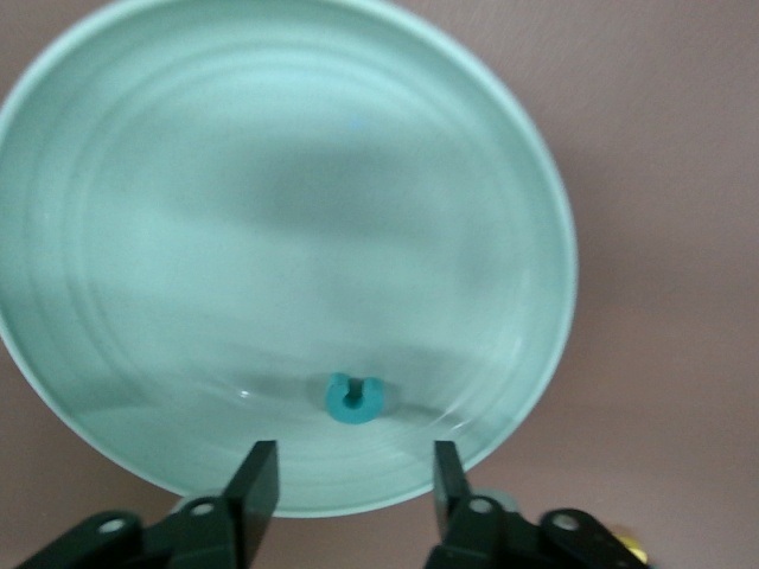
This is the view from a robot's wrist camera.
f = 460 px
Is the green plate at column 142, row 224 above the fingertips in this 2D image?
Yes.
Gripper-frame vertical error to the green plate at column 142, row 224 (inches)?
It's 3.4 in up.
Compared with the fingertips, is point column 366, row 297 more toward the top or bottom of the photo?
Point column 366, row 297 is nearer the top of the photo than the fingertips.
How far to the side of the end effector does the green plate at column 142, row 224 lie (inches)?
Approximately 3.0 in left.
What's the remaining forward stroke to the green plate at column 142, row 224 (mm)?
9 mm or so.
